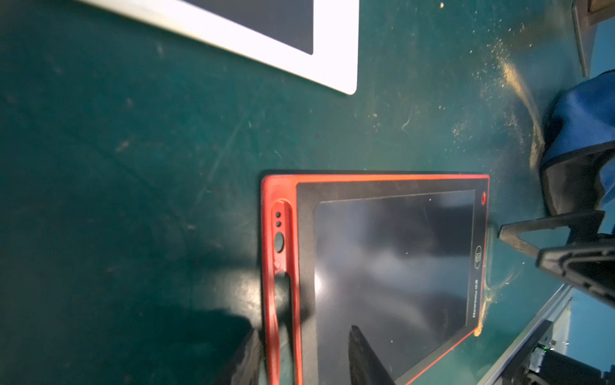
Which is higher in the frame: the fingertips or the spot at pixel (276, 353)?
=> The fingertips are higher in the frame.
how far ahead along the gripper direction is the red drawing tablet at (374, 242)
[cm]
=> 4.1 centimeters in the pointing direction.
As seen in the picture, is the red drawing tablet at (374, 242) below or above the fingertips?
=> In the picture, the red drawing tablet at (374, 242) is above the fingertips.
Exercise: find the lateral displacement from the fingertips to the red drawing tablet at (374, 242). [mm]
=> Just about 41 millimeters right.
